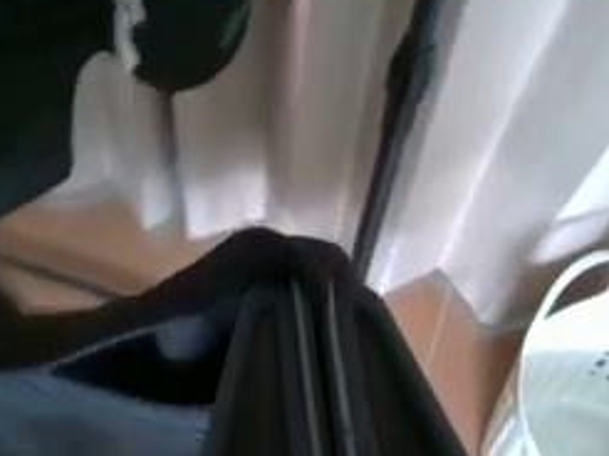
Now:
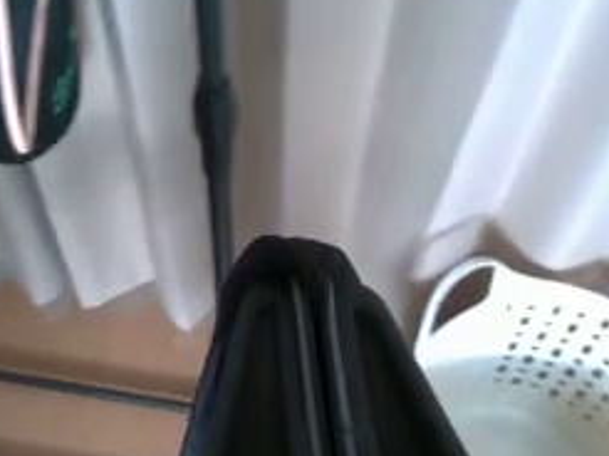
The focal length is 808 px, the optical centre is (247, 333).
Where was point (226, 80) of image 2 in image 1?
[433, 42]
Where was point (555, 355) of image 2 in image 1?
out of view
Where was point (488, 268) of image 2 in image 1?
out of view
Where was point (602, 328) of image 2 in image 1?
out of view
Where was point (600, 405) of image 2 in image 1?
out of view
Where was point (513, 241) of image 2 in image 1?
out of view
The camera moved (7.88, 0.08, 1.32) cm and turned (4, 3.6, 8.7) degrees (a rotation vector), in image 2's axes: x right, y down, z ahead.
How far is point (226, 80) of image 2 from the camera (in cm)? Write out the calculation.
Same point in image 1: (433, 42)
Lens distortion: small
With the camera's turn undone = (433, 42) rotated by (-4, -3.6, -8.7) degrees = (337, 87)
Shift in x = 337 - 226 = 111 px
Pixels from centre = 337 - 247 = 90 px
Depth = (focal length · move right - pixels from centre · move ahead) / shift = (808 · 7.88 - 90 · 1.32) / 111 = (6367.04 - 118.8) / 111 = 6248.24 / 111 = 56.3 cm
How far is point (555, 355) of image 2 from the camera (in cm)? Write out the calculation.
Same point in image 1: out of view, so can't triangulate
Depth by eye ≈ 118.7 cm
